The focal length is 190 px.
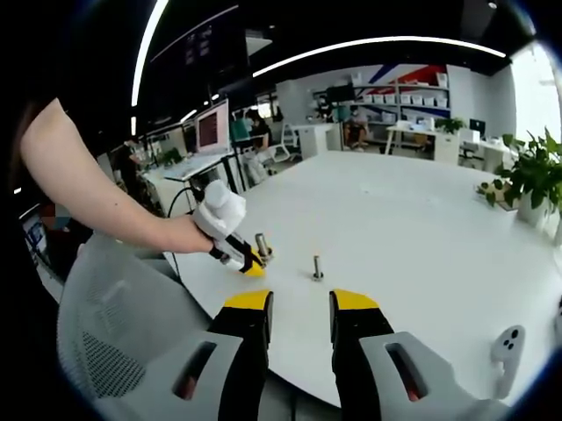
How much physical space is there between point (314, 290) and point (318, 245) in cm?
13.0

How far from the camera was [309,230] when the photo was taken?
0.484 meters

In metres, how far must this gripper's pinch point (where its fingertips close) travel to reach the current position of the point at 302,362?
0.175

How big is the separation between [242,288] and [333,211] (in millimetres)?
336

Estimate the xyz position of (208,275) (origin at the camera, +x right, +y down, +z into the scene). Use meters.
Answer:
(-0.198, 0.153, 0.381)

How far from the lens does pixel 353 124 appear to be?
3.898 metres

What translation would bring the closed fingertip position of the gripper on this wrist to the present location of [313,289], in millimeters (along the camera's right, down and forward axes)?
(26, 90, 188)

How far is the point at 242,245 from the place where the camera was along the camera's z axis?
0.351 metres

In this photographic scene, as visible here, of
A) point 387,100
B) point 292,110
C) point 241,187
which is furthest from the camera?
point 292,110

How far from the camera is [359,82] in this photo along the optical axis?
13.383 ft

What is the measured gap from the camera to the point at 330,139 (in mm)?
3724

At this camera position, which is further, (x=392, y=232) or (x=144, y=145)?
(x=144, y=145)

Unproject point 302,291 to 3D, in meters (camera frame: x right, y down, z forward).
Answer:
(0.016, 0.149, 0.317)

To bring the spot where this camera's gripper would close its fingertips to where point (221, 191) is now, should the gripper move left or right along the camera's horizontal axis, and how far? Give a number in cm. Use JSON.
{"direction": "left", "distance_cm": 11.2}

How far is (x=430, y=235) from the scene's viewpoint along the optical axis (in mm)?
367

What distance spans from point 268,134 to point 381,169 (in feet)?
6.185

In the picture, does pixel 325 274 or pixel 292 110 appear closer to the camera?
pixel 325 274

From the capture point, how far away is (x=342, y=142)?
3.714 metres

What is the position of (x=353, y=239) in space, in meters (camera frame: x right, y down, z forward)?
(0.141, 0.068, 0.422)

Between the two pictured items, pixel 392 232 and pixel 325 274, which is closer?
pixel 325 274

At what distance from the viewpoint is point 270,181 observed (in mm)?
890

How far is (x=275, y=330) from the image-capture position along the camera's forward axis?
252 millimetres

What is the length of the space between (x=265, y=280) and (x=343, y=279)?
0.505ft

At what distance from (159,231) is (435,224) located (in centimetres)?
60.4

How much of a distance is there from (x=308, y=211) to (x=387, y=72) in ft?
18.039

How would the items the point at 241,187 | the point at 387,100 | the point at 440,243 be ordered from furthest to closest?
1. the point at 387,100
2. the point at 241,187
3. the point at 440,243

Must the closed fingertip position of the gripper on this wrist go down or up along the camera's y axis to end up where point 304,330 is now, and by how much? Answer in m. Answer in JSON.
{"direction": "down", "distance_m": 0.132}
